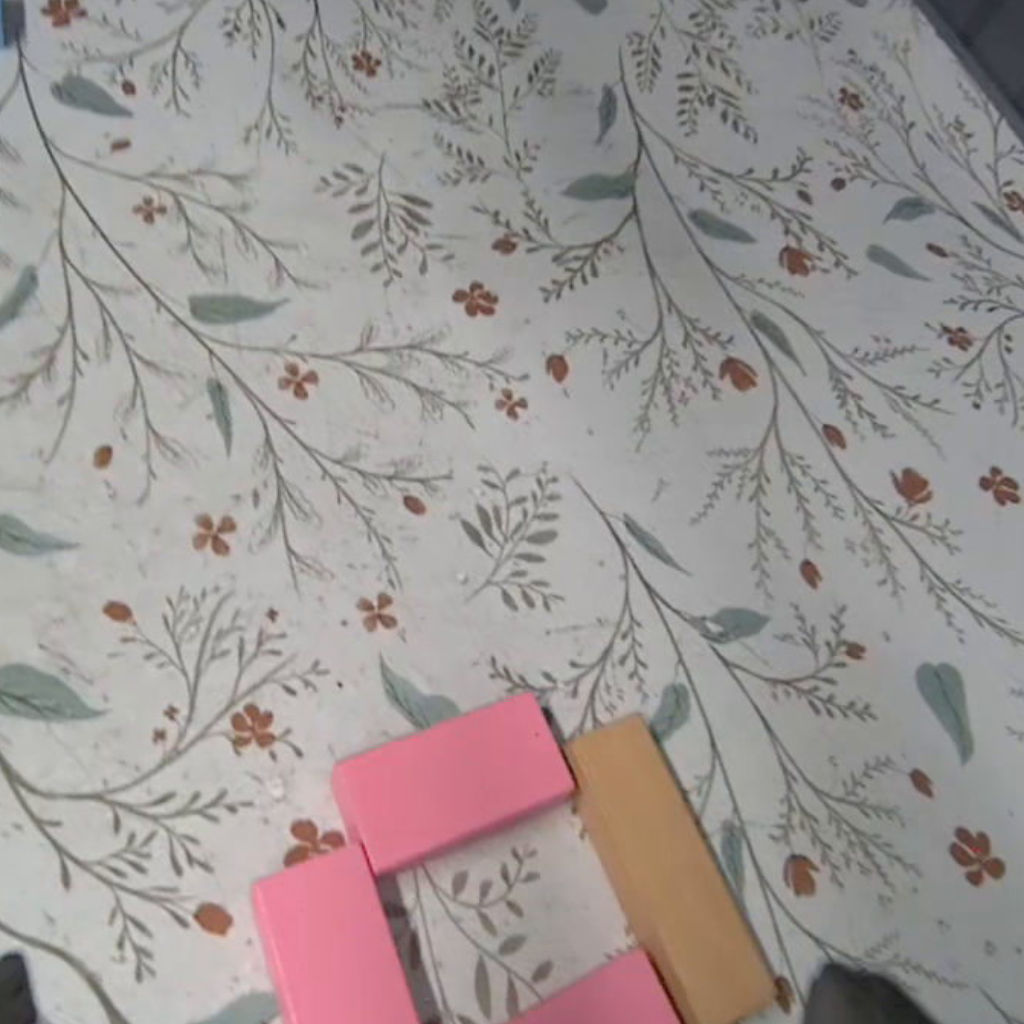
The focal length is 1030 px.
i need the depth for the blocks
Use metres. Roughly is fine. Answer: The blocks sit about 0.27 m away.
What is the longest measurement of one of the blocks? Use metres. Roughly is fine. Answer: That's around 0.06 m.
